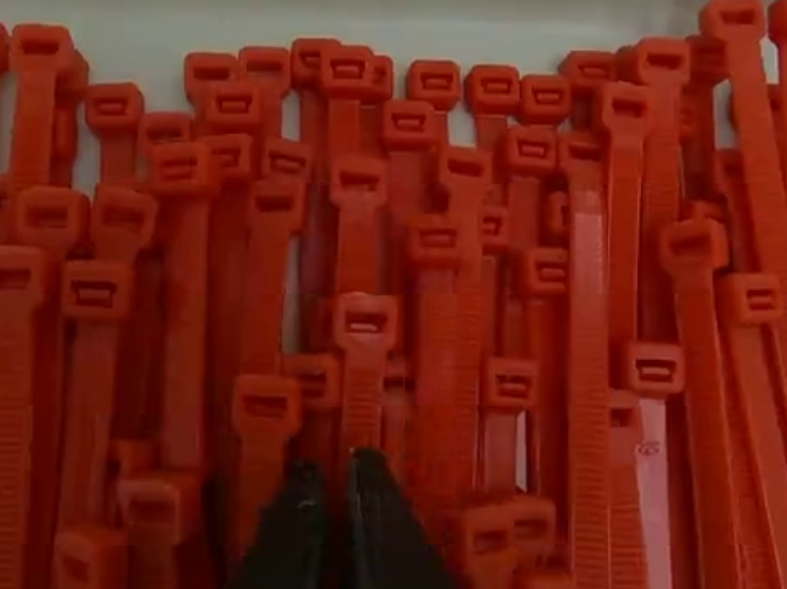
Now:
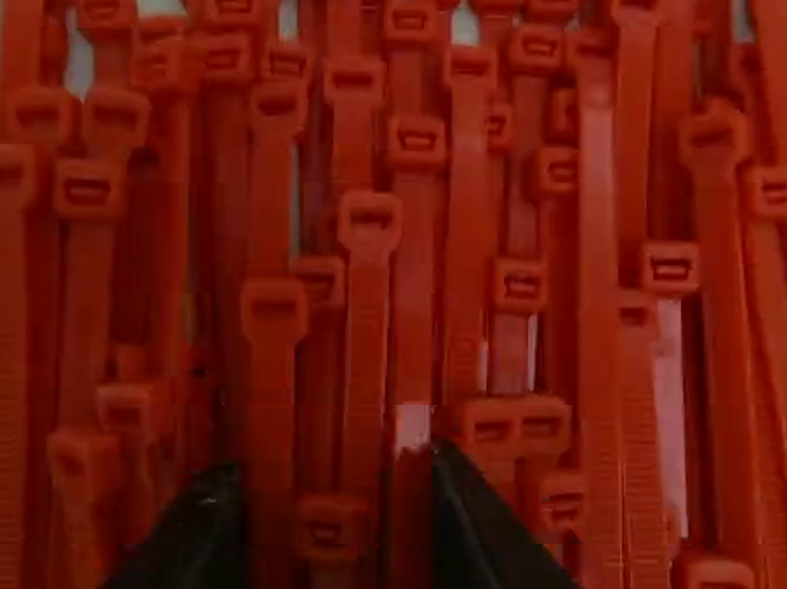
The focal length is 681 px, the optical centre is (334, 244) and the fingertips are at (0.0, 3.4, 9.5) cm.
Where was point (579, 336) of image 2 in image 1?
[568, 437]
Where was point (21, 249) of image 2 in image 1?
[28, 350]
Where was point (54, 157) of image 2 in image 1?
[63, 258]
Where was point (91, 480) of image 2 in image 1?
[96, 583]
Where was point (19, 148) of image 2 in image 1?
[29, 249]
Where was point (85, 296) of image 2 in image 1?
[89, 396]
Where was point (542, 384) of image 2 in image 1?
[532, 485]
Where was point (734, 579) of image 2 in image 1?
out of view
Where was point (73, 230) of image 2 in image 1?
[79, 330]
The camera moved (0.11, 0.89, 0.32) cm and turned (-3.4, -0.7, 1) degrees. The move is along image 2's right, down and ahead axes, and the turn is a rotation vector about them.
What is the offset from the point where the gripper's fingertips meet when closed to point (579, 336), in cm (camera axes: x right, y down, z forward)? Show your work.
Same point in image 1: (568, 437)
Lens distortion: small
Without the rotation = (568, 437) rotated by (3.4, 0.7, -1) degrees = (577, 391)
Disparity in y = 391 - 336 = 55 px
Pixels from centre = 391 - 244 = 147 px
Depth = (focal length · move down - pixels from centre · move ahead) / disparity = (681 · 0.89 - 147 · 0.32) / 55 = (606.09 - 47.04) / 55 = 559.05 / 55 = 10.2 cm
Right of the camera = (x - centre x) · depth / focal length = (579 - 334) · 10.2 / 681 = 3.7 cm
Down from the camera = (y - centre y) · depth / focal length = (336 - 244) · 10.2 / 681 = 1.4 cm
From the fingertips = (right, down, depth) - fingertips = (3.7, 1.4, 10.2) - (0.0, 3.4, 9.5) = (3.7, -2.0, 0.7) cm
Between the fingers? no
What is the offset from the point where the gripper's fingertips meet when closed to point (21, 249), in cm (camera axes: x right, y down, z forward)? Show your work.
Same point in image 1: (28, 350)
Lens distortion: small
Without the rotation = (28, 350) rotated by (3.4, 0.7, -1) degrees = (42, 314)
Disparity in y = 314 - 249 = 65 px
Pixels from centre = 314 - 244 = 70 px
Depth = (focal length · move down - pixels from centre · move ahead) / disparity = (681 · 0.89 - 70 · 0.32) / 65 = (606.09 - 22.4) / 65 = 583.69 / 65 = 9.0 cm
Right of the camera = (x - centre x) · depth / focal length = (21 - 334) · 9.0 / 681 = -4.1 cm
Down from the camera = (y - centre y) · depth / focal length = (249 - 244) · 9.0 / 681 = 0.1 cm
From the fingertips = (right, down, depth) - fingertips = (-4.1, 0.1, 9.0) - (0.0, 3.4, 9.5) = (-4.1, -3.3, -0.5) cm
Between the fingers? no
